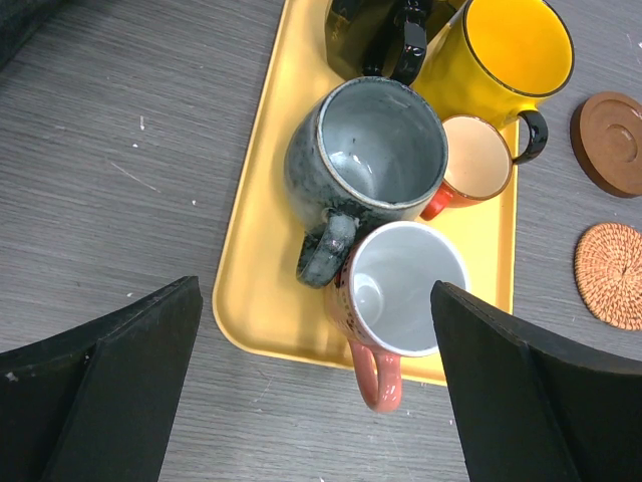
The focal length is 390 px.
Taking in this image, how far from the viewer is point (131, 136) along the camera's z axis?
0.267 meters

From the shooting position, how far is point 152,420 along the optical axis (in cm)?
10.6

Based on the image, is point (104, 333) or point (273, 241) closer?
point (104, 333)

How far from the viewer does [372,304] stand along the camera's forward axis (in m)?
0.279

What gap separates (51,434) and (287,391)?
20.4 centimetres

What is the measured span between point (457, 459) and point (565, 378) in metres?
0.252

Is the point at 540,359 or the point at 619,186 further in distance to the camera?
the point at 619,186

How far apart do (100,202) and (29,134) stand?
0.063 m

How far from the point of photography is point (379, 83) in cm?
22.3

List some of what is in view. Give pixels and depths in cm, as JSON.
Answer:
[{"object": "yellow tray", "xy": [256, 261], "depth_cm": 27.0}, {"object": "pink handle", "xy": [378, 382], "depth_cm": 20.4}]

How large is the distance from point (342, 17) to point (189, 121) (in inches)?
5.04

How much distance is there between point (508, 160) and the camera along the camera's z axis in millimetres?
276

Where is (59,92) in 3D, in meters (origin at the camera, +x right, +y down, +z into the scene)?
(-0.175, -0.100, 0.261)

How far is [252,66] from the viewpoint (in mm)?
303

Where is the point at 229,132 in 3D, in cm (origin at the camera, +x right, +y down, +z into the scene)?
(-6.7, -8.0, 28.6)

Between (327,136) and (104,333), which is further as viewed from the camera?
(327,136)

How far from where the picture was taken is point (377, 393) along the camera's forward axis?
204 mm

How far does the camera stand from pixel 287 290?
0.890ft
